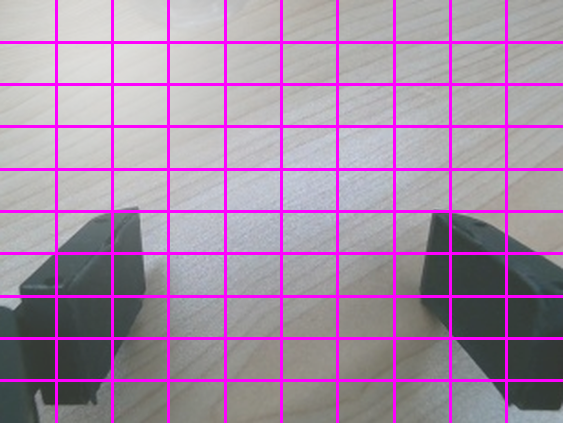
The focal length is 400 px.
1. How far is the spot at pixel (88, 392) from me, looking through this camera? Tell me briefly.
I'd say 0.063 meters.
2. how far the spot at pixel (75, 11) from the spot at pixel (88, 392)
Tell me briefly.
Looks like 0.151 meters.
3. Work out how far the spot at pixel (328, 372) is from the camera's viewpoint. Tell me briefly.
Roughly 0.094 meters.
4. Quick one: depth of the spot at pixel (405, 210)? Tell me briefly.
Roughly 0.118 meters from the viewpoint.
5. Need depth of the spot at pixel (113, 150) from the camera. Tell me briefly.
It's 0.120 meters away.
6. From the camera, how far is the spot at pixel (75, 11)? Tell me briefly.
Close to 0.152 meters.
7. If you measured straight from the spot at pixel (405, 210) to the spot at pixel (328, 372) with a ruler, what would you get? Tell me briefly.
My estimate is 0.051 meters.
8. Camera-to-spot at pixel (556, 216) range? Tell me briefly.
Somewhere near 0.122 meters.
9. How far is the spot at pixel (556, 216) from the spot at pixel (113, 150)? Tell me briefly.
Close to 0.134 meters.
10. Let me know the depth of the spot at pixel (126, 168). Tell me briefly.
It's about 0.117 meters away.
